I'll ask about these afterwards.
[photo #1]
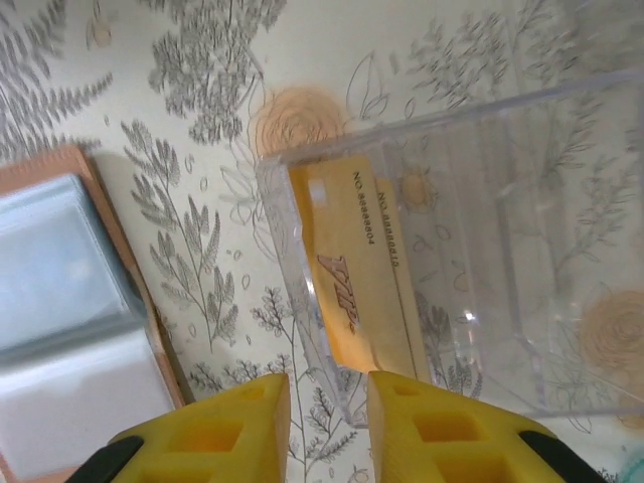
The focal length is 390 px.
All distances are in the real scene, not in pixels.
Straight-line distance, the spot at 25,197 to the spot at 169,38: 0.092 meters.
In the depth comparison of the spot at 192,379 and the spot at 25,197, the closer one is the spot at 25,197.
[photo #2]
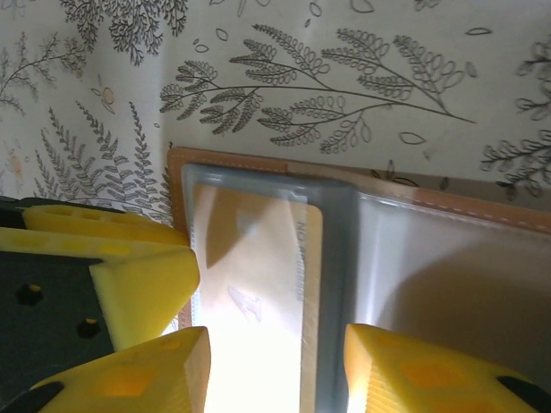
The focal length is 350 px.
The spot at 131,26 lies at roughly 0.138 meters from the camera.
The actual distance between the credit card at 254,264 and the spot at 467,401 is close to 0.073 meters.
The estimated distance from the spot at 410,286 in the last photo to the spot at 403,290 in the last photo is 0.002 meters.
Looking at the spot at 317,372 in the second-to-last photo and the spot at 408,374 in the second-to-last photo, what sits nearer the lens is the spot at 408,374 in the second-to-last photo.
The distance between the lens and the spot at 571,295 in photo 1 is 0.178 meters.
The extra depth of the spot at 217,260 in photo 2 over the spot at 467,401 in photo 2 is 0.072 meters.
